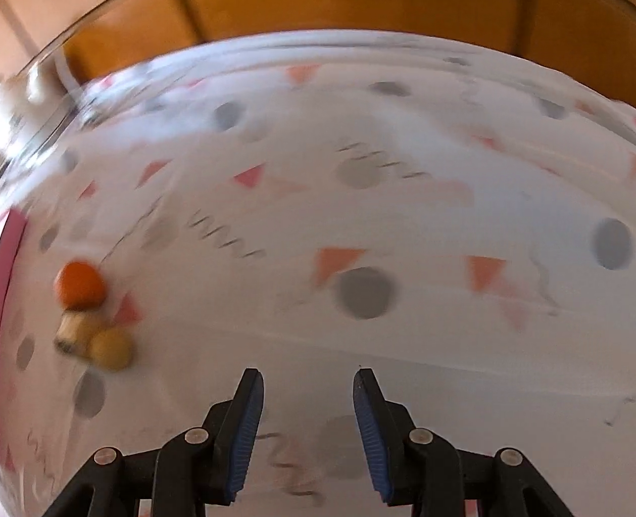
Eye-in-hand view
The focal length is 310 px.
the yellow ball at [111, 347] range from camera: 6 inches
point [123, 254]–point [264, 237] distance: 4 inches
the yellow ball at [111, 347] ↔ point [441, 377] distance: 7 inches
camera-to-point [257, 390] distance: 4 inches
